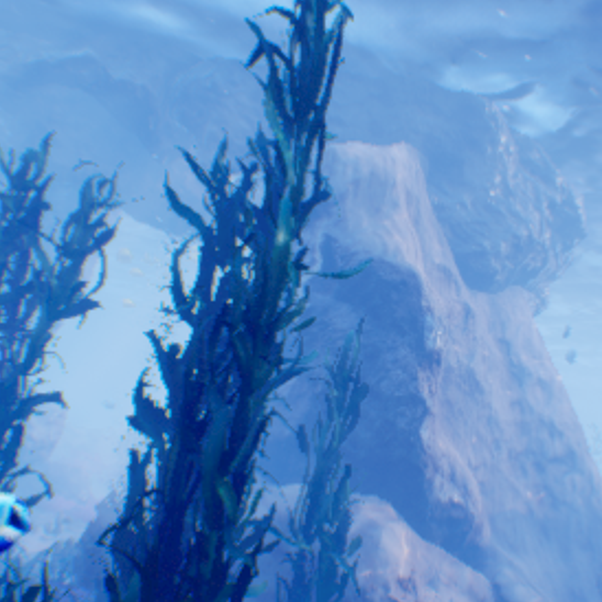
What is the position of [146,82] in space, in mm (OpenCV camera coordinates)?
(-3510, -5222, 18100)

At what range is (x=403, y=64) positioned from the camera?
53.5ft

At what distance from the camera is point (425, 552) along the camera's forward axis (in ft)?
37.0

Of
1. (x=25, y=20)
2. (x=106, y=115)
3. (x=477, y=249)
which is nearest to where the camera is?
(x=477, y=249)

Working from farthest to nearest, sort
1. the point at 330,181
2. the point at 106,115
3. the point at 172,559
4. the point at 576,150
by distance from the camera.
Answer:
the point at 106,115 > the point at 576,150 > the point at 330,181 > the point at 172,559

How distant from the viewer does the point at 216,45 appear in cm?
1784

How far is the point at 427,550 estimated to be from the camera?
11.4 metres

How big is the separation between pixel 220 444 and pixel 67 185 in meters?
20.3

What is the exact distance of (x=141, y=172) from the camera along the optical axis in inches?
890

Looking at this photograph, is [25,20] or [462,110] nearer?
[462,110]

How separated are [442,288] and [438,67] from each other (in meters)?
5.27

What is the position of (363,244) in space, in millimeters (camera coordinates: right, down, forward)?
(1167, -959, 12222)

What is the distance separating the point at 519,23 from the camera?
13495mm

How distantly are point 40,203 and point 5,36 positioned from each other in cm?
1322

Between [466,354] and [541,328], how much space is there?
32.7 meters

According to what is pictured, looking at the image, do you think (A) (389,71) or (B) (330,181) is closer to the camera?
(B) (330,181)

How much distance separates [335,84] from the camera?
17170mm

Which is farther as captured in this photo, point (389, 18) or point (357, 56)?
point (357, 56)

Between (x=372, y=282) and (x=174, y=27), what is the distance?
917cm

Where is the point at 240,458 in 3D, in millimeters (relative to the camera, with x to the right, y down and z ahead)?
(-373, 1084, 4931)

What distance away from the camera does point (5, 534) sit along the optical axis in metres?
3.81

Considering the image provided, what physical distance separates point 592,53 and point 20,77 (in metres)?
14.0

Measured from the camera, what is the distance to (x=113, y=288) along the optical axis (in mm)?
73694
